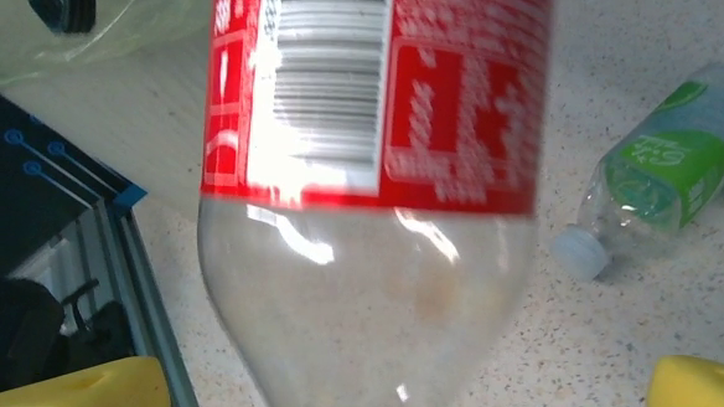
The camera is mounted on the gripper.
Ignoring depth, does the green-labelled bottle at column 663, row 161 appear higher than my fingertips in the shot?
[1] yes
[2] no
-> [1]
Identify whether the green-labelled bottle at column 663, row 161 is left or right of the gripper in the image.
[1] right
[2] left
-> [1]
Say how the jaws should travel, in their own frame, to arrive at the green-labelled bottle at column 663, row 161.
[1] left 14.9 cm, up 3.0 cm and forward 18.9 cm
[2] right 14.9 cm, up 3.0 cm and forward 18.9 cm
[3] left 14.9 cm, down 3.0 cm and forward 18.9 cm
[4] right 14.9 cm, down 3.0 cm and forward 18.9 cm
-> [4]
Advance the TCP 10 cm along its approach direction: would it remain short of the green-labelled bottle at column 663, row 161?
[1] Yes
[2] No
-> [1]
